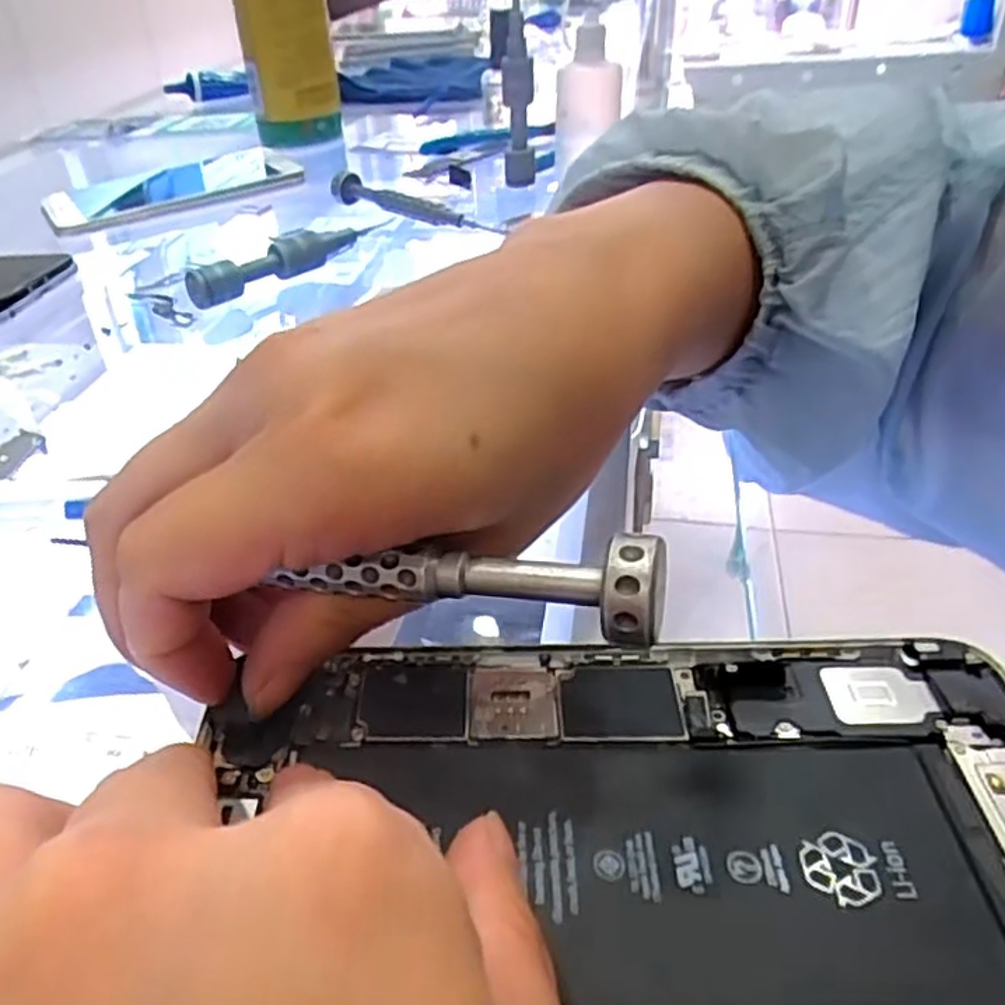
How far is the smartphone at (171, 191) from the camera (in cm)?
50.6
